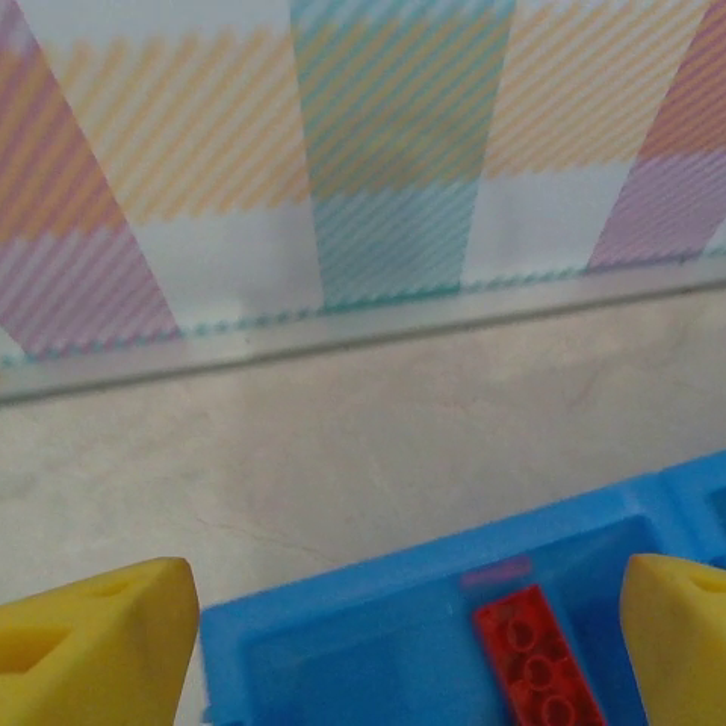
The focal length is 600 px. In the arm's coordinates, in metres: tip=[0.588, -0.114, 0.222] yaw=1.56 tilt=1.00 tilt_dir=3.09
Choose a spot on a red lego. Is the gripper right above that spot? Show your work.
Red lego: pixel (527, 649)
Spot straight below the gripper: (375, 677)
Offset right in the picture ≈ 0.064 m
Offset up in the picture ≈ 0.009 m
Picture right, in the arm's axes = (cos(yaw), sin(yaw)) = (cos(1.56), sin(1.56)) = (0.011, 1.000)
Picture up, in the arm's axes = (-sin(yaw), cos(yaw)) = (-1.000, 0.011)
Move = offset right * picture right + offset up * picture up = 0.064 * (0.011, 1.000) + 0.009 * (-1.000, 0.011) = (-0.008, 0.064) m
New position = tip + move = (0.588, -0.114) + (-0.008, 0.064) = (0.580, -0.050) m
Length of the move = sqrt((-0.008)^2 + 0.064^2) = 0.064 m
Lined up (within 0.02 m)? 0.064 >= 0.02, so no
